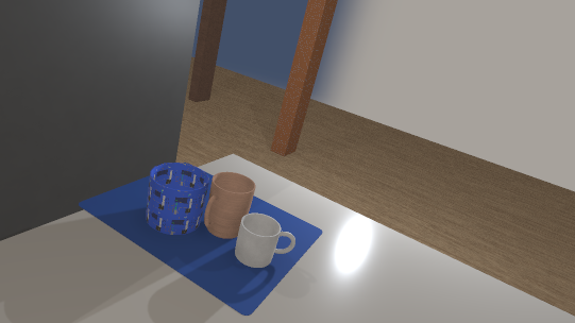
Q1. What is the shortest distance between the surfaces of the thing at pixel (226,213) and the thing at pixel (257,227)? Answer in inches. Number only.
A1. 0.6

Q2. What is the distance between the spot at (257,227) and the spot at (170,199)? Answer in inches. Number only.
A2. 8.1

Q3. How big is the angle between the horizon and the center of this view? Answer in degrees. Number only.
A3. 22

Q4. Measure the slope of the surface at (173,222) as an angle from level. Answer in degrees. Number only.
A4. 88

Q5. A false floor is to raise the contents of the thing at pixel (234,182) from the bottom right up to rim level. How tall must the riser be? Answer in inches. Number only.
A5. 4.7

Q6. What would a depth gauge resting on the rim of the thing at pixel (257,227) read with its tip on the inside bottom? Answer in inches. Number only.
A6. 3.1

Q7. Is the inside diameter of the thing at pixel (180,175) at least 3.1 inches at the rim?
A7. Yes

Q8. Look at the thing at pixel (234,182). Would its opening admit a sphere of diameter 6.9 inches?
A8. No

